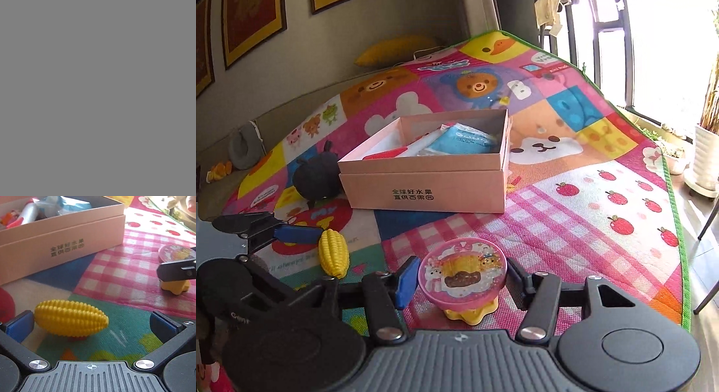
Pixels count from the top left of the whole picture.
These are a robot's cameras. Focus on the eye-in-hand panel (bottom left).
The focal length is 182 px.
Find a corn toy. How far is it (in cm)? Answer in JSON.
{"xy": [70, 318], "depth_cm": 13.3}
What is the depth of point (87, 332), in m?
0.134
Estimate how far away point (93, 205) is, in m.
0.321
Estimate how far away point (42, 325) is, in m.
0.139
